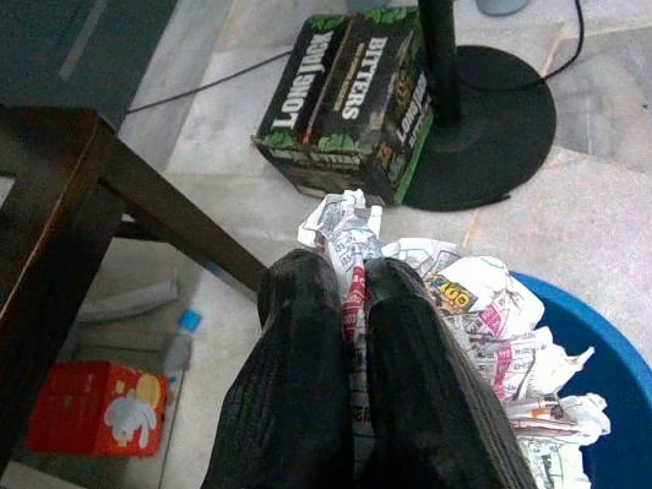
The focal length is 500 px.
Is the spot at pixel 233,136 set back farther from the camera than the spot at pixel 427,327? True or false?
true
Need depth of the spot at pixel 593,15 from the camera. Round it. Reply in plain English.
The camera is separated from the spot at pixel 593,15 by 76 cm.
How much distance separates the camera from the spot at pixel 362,356? Round it. Reply in plain English.
In camera coordinates, the spot at pixel 362,356 has a depth of 8 cm.
